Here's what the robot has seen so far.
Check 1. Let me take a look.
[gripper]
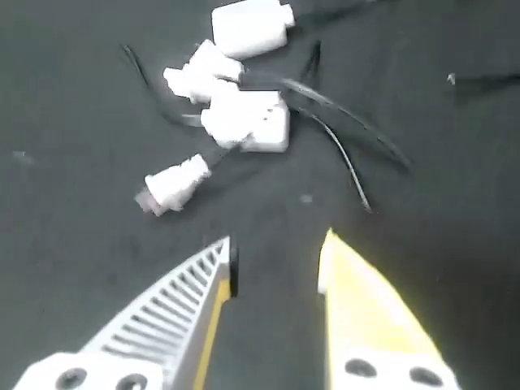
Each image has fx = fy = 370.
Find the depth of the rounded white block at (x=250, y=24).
The rounded white block at (x=250, y=24) sits 10.6 inches from the camera.
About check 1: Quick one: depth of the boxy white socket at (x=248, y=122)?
From the look of it, the boxy white socket at (x=248, y=122) is 9.6 inches from the camera.
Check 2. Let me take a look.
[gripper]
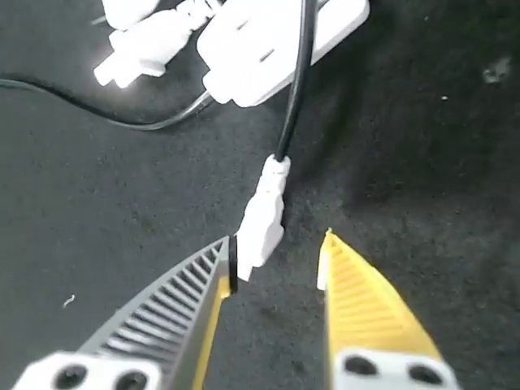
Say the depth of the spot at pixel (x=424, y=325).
The range from the camera to the spot at pixel (x=424, y=325) is 5.7 inches.
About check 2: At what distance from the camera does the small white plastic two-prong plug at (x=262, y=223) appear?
The small white plastic two-prong plug at (x=262, y=223) has a depth from the camera of 5.7 inches.
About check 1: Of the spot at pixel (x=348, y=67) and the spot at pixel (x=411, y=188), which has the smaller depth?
Between the spot at pixel (x=348, y=67) and the spot at pixel (x=411, y=188), the one that comes first in depth is the spot at pixel (x=411, y=188).
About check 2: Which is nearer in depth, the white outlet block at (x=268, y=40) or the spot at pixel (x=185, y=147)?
Out of the white outlet block at (x=268, y=40) and the spot at pixel (x=185, y=147), closest to the camera is the white outlet block at (x=268, y=40).
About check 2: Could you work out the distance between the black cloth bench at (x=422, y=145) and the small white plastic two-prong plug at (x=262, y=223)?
From the black cloth bench at (x=422, y=145) to the small white plastic two-prong plug at (x=262, y=223) it is 2.5 inches.
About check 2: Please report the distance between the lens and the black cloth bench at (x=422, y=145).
Seen from the camera, the black cloth bench at (x=422, y=145) lies at a depth of 5.0 inches.
